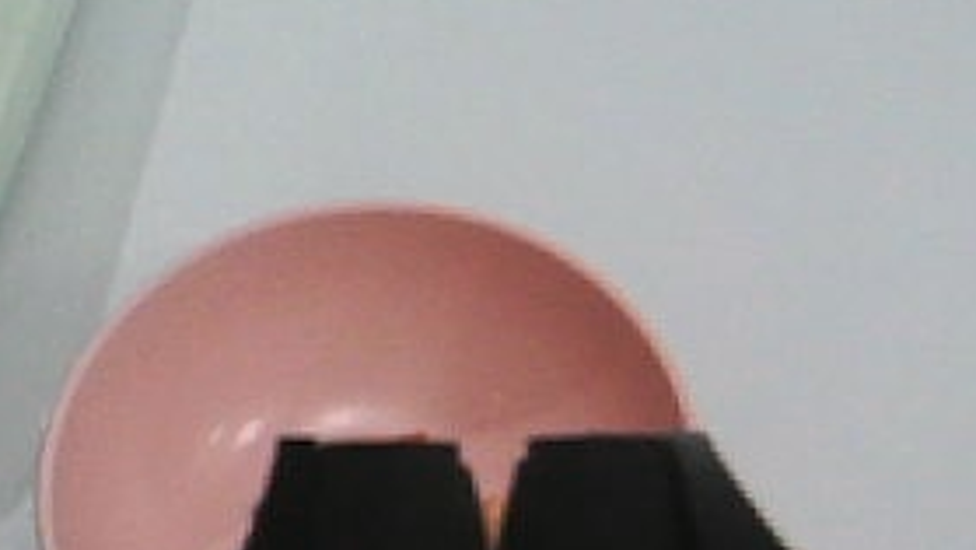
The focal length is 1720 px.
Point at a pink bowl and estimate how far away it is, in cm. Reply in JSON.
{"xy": [337, 320], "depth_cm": 41.1}
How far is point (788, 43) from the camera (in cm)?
51.9
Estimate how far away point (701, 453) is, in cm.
10.9
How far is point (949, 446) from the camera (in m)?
0.428
